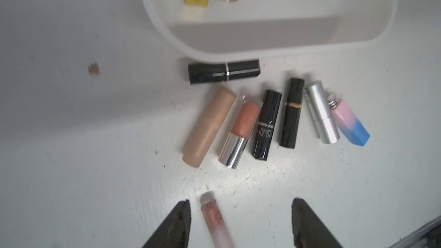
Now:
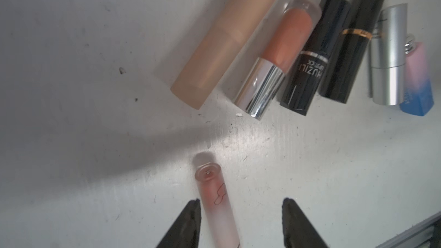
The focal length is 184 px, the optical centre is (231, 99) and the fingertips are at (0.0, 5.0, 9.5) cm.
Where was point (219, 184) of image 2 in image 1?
[216, 211]
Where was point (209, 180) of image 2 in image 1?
[209, 210]
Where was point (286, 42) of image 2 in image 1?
[244, 121]
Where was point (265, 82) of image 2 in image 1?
[236, 147]
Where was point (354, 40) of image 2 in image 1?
[291, 110]
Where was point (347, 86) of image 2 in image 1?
[292, 138]
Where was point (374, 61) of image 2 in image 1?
[313, 116]
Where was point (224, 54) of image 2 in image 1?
[208, 136]
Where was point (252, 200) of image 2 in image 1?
[243, 223]
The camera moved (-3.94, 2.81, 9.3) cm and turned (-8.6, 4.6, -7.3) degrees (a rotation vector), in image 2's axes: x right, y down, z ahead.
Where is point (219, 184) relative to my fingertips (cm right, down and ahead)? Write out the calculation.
In image 1: (216, 211)
Lens distortion: small
Without the rotation = (216, 211) rotated by (8.6, -4.6, 7.3) degrees = (191, 174)
Disparity in x = 191 - 219 = -28 px
Pixels from centre = 191 - 231 = -40 px
Depth = (focal length × move right - pixels from centre × move ahead) / disparity = (184 × (-3.94) - (-40) × 9.3) / (-28) = (-724.96 - (-372)) / (-28) = -352.96 / (-28) = 12.6 cm
Right of the camera ≈ -0.9 cm
Down from the camera ≈ 5.4 cm
From the fingertips = (right, down, depth) - fingertips = (-0.9, 5.4, 12.6) - (0.0, 5.0, 9.5) = (-0.9, 0.4, 3.1) cm
Would closing now pinch that exact spot? no
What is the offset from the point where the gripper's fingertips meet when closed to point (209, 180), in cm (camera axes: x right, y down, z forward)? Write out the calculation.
In image 1: (209, 210)
Lens distortion: small
Without the rotation = (209, 210) rotated by (8.6, -4.6, 7.3) degrees = (185, 172)
Disparity in x = 185 - 209 = -24 px
Pixels from centre = 185 - 231 = -46 px
Depth = (focal length × move right - pixels from centre × move ahead) / disparity = (184 × (-3.94) - (-46) × 9.3) / (-24) = (-724.96 - (-427.8)) / (-24) = -297.16 / (-24) = 12.4 cm
Right of the camera ≈ -1.5 cm
Down from the camera ≈ 5.2 cm
From the fingertips = (right, down, depth) - fingertips = (-1.5, 5.2, 12.4) - (0.0, 5.0, 9.5) = (-1.5, 0.2, 2.9) cm
Would closing now pinch that exact spot? no
